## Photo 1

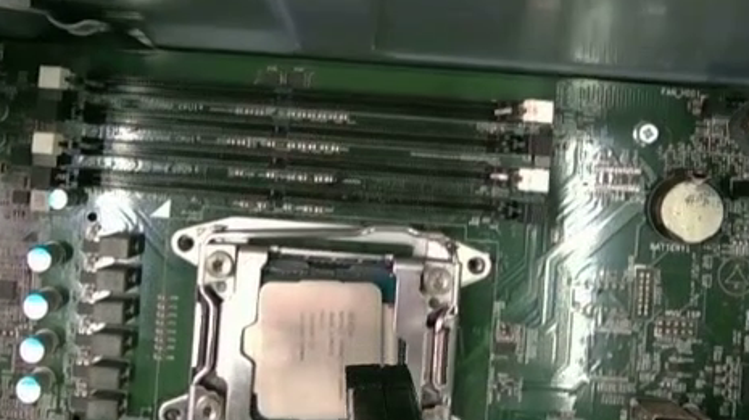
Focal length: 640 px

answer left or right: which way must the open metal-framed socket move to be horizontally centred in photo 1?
right

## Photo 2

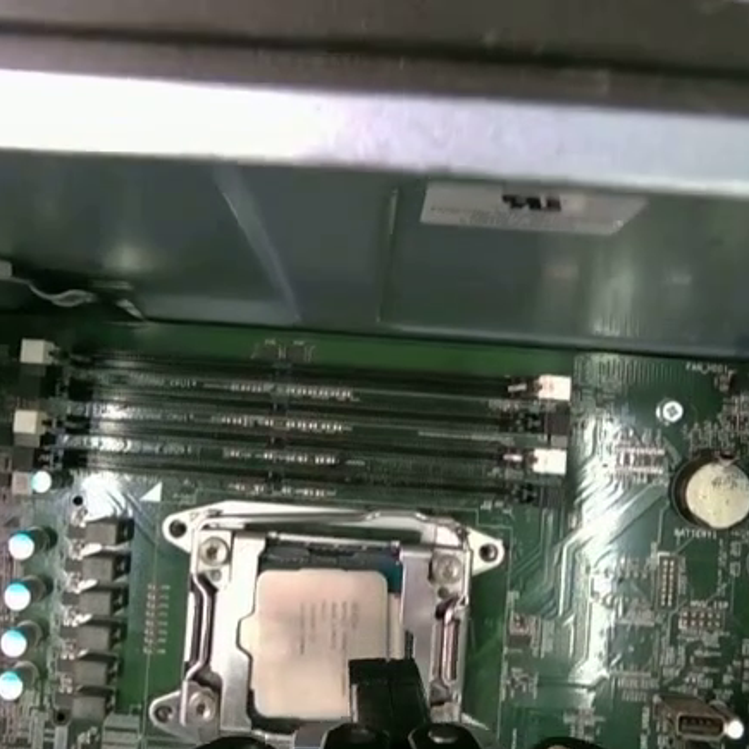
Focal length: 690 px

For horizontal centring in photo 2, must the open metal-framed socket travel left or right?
right

